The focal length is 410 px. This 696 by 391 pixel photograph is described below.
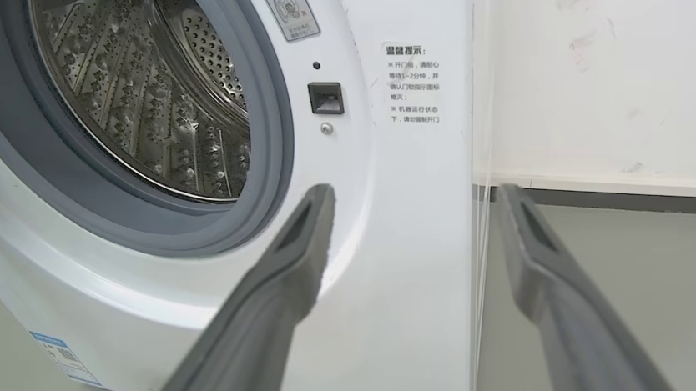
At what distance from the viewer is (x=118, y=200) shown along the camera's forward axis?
488 millimetres

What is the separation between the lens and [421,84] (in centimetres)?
23.7

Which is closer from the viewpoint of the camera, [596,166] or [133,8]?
[133,8]

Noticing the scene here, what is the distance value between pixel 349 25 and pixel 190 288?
35.0 cm

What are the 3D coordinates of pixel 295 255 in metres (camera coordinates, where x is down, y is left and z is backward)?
(0.012, 0.011, -0.090)

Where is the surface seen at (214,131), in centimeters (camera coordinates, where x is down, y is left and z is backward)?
(-11.3, 22.9, -75.5)

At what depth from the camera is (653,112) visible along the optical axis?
0.711m

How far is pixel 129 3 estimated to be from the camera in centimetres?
69.7

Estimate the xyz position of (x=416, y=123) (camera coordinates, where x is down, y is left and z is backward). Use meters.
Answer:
(-0.045, -0.042, -0.252)

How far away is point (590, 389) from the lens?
0.062 meters

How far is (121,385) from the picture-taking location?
0.647m

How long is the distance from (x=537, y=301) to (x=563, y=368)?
0.015m

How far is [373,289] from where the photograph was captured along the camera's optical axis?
0.351 meters

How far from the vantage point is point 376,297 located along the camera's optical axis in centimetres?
35.5

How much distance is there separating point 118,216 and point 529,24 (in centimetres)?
70.6

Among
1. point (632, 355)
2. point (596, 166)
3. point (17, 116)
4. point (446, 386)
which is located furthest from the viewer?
point (596, 166)

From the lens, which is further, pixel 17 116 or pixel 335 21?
pixel 17 116

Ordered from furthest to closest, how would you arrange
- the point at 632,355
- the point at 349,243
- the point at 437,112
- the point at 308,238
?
the point at 349,243 → the point at 437,112 → the point at 308,238 → the point at 632,355

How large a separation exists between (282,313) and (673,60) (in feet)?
2.846

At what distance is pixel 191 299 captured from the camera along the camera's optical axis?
1.586ft

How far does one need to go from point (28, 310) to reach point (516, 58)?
0.859 m

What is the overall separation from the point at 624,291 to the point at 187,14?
0.908m

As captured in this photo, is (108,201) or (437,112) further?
(108,201)
